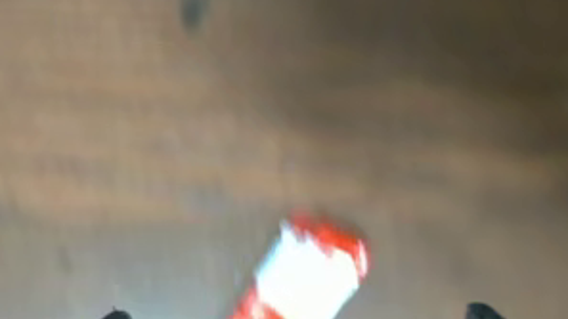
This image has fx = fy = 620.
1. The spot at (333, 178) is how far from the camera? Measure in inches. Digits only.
9.6
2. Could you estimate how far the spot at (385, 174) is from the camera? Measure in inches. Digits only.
9.6
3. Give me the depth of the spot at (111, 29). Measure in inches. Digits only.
9.8
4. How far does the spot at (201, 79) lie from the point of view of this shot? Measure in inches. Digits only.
9.7
